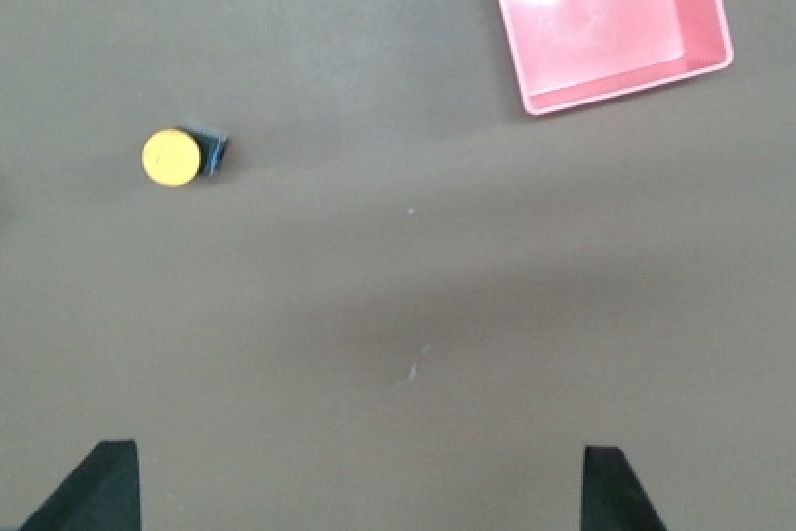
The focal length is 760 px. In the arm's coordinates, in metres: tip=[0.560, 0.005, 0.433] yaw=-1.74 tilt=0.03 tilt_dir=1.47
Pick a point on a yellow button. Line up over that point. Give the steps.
Yellow button: pixel (172, 153)
Where the gripper would land: (416, 200)
Error right in the picture ~ -0.156 m
Error up in the picture ~ 0.047 m
Picture right, in the arm's axes = (cos(yaw), sin(yaw)) = (cos(-1.74), sin(-1.74)) = (-0.168, -0.986)
Picture up, in the arm's axes = (-sin(yaw), cos(yaw)) = (0.986, -0.168)
Move = error right * picture right + error up * picture up = -0.156 * (-0.168, -0.986) + 0.047 * (0.986, -0.168) = (0.073, 0.146) m
Goal = tip + move = (0.560, 0.005) + (0.073, 0.146) = (0.633, 0.151) m
Length of the move = sqrt(0.073**2 + 0.146**2) = 0.163 m
Already lined up (within 0.02 m)? 0.163 >= 0.02, so no
